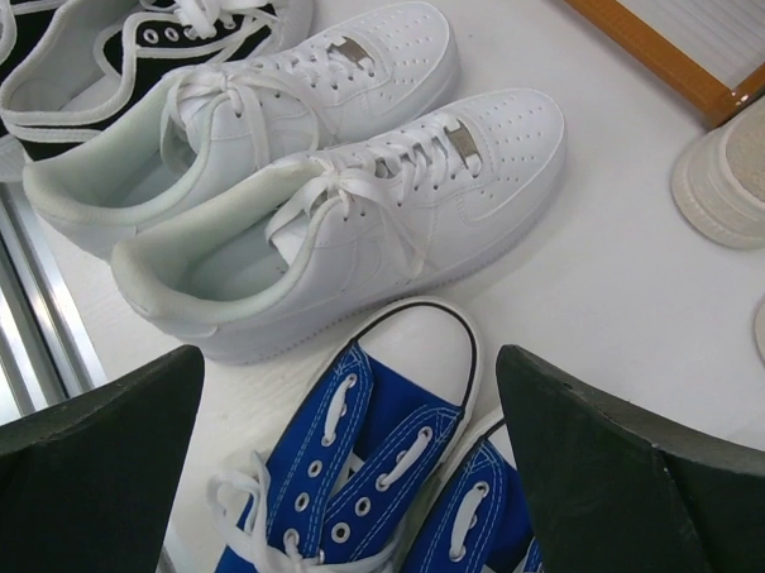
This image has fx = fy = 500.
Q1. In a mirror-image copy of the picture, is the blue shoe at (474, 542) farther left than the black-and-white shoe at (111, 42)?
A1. yes

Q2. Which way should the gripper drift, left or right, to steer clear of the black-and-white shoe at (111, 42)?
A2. right

